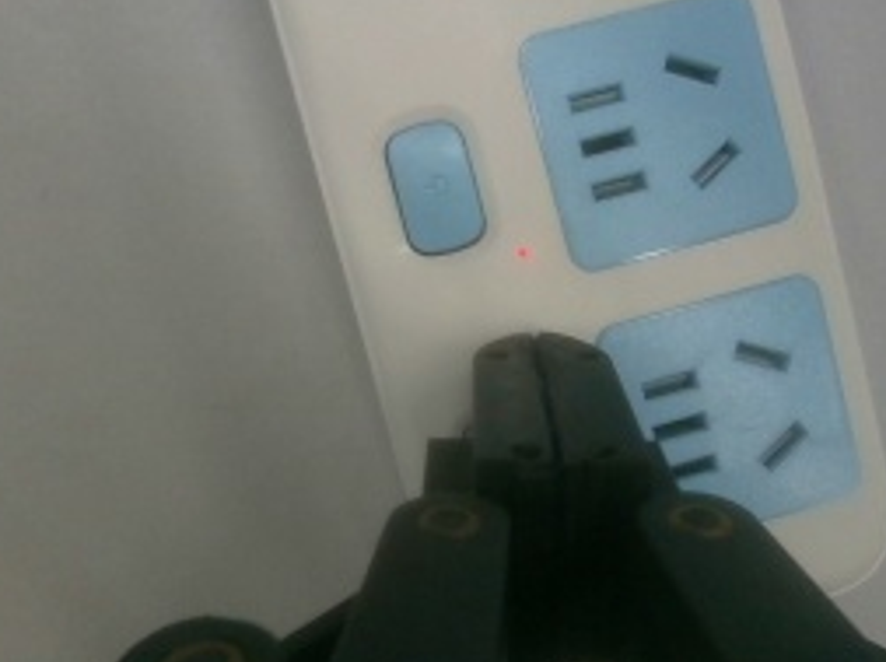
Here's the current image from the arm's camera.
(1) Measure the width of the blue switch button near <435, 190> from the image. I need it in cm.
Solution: Best guess: 1.1 centimetres.
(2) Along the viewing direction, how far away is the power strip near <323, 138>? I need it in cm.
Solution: Looks like 10.6 centimetres.
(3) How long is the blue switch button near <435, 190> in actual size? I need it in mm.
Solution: That's around 18 millimetres.
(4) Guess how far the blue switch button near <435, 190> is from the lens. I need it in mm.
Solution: I'd say 106 millimetres.
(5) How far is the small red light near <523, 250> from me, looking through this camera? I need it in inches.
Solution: Looks like 4.2 inches.
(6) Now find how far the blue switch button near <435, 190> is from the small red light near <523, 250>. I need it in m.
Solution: Straight line: 0.015 metres.
